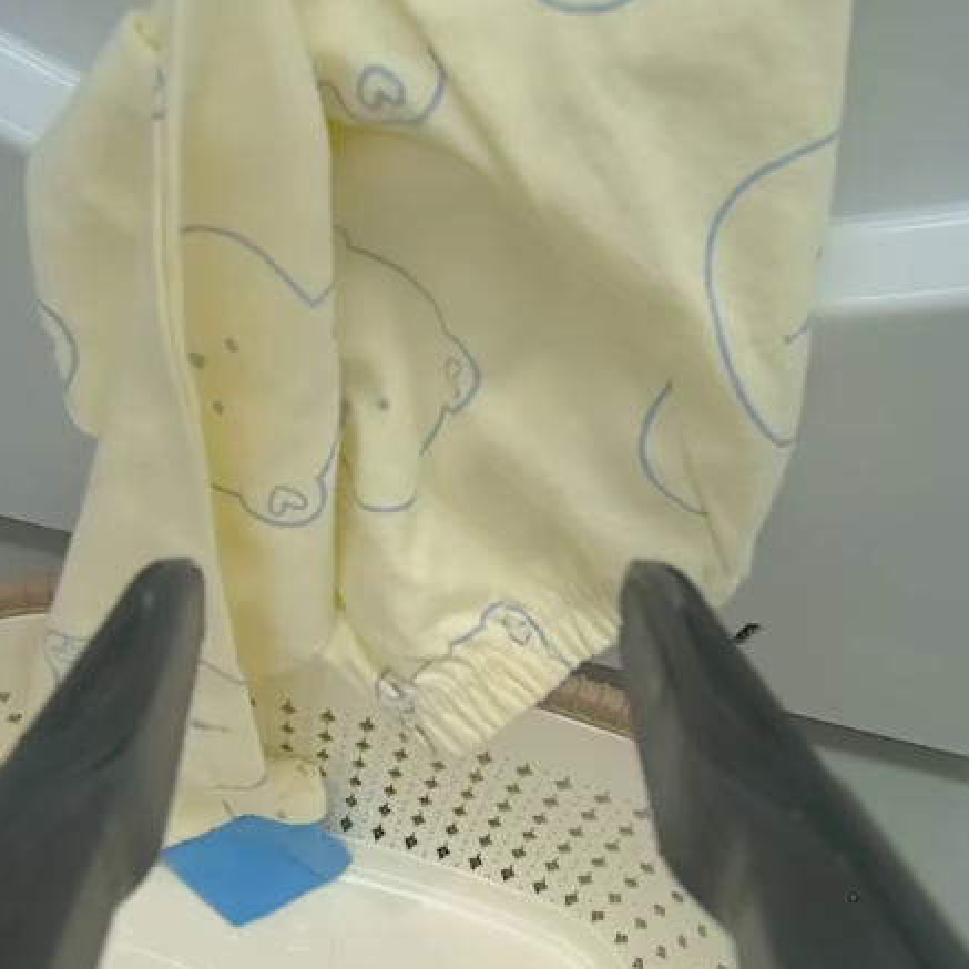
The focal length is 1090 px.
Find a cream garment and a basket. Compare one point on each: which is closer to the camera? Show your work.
Cream garment: pixel (431, 162), depth ≈ 21.1 cm
Basket: pixel (511, 950), depth ≈ 38.9 cm
Comparison: 21.1 < 38.9
Closer to the camera: cream garment
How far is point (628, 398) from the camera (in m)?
0.23
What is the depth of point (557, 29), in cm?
18.7
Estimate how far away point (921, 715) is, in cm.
40.0
